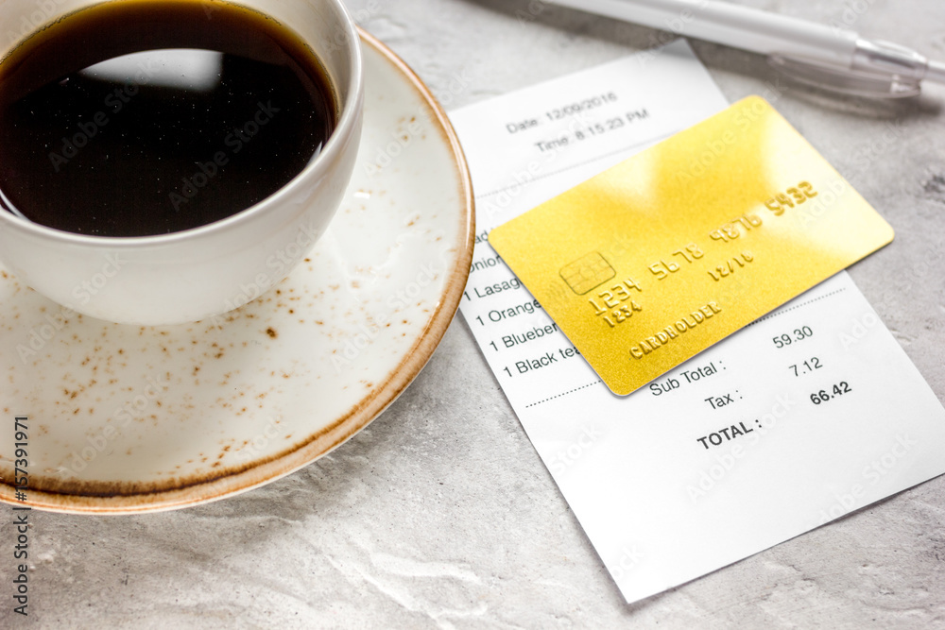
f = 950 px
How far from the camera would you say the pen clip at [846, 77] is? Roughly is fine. Roughly 0.27 metres.
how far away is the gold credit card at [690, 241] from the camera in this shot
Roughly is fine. Roughly 0.24 metres.
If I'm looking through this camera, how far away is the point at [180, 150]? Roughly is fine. Roughly 0.20 metres.
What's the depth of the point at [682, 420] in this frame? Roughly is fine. Roughly 0.22 metres.
